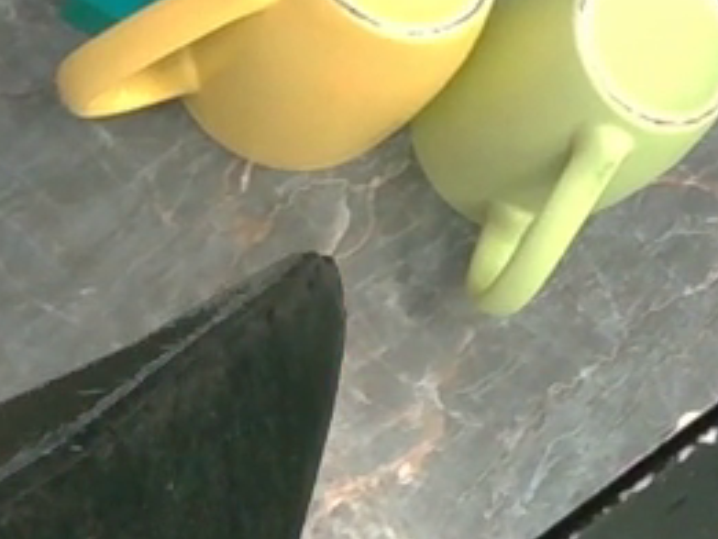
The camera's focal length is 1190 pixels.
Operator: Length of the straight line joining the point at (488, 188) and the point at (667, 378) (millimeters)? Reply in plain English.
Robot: Looks like 108 mm.
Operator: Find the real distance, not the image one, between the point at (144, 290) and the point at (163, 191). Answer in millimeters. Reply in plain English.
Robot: 31 mm or so.
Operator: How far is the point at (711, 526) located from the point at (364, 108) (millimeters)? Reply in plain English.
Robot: About 207 mm, straight-line.
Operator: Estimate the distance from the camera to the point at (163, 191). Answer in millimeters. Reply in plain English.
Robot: The camera is 392 mm from the point at (163, 191).
